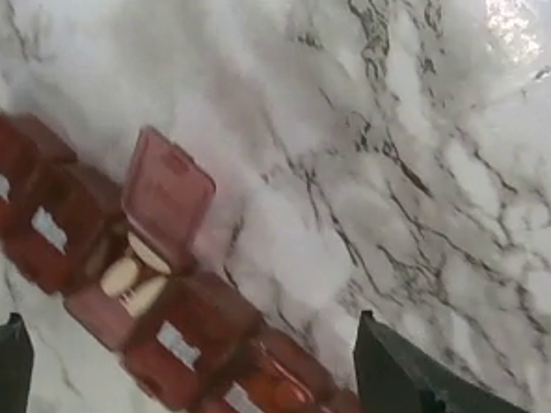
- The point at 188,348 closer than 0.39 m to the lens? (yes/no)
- Yes
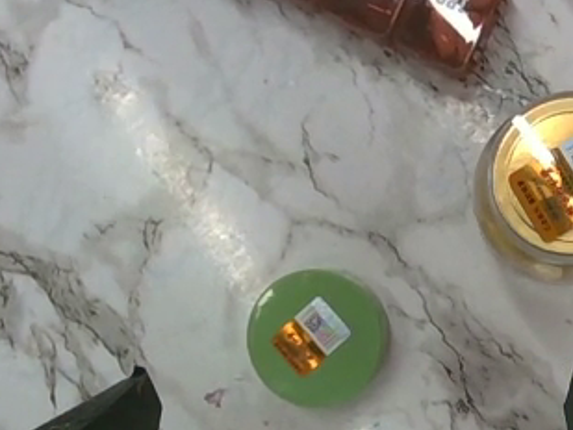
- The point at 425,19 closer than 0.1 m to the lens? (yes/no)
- No
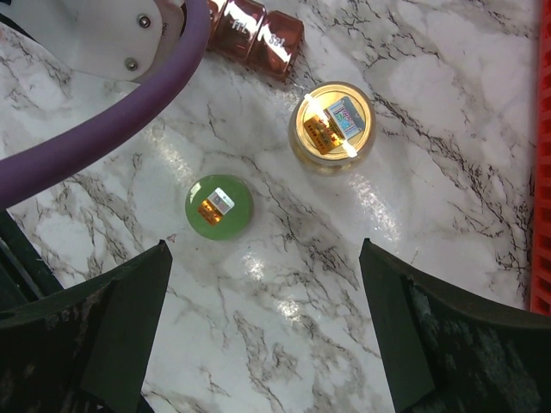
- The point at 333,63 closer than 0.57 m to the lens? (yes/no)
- Yes
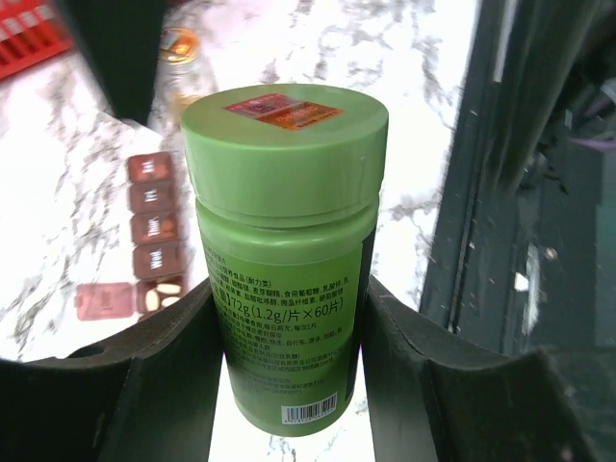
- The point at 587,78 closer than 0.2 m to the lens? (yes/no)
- No
